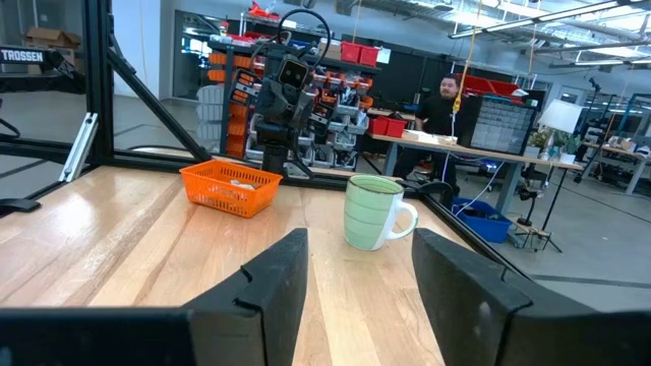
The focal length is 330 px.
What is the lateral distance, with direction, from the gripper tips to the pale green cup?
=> 5.6 cm to the right.
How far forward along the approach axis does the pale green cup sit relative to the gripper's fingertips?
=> 34.4 cm.
